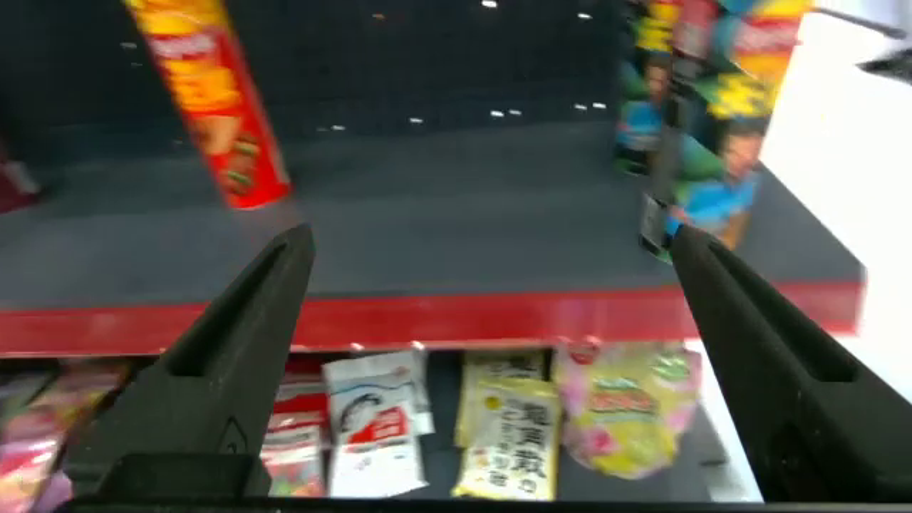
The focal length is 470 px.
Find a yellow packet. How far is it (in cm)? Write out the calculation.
Pixel: (510, 451)
Edge pixels: (472, 437), (557, 441)
Size in the image = sqrt((557 - 472)**2 + (441 - 437)**2) = 85 px
True size ~ 11.8 cm
Distance from the camera = focal length * true size / size in the image = 470 * 11.8 / 85 = 65.2 cm
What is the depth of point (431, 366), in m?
0.779
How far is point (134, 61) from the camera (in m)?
0.544
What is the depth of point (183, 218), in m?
0.462
